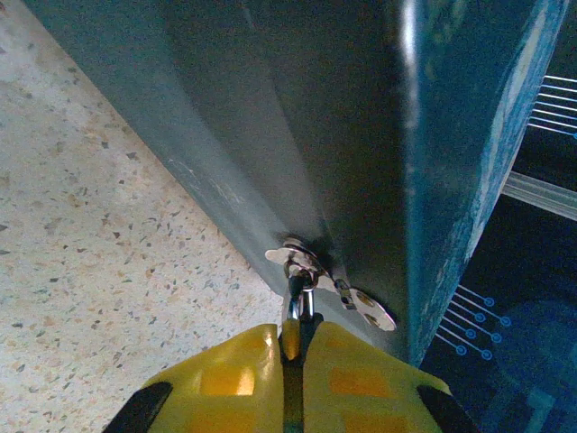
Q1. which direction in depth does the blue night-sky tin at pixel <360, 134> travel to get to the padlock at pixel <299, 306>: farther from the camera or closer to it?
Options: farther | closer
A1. farther

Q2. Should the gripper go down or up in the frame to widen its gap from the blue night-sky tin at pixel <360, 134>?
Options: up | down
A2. down

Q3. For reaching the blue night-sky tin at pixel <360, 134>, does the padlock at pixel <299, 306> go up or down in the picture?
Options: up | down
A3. up

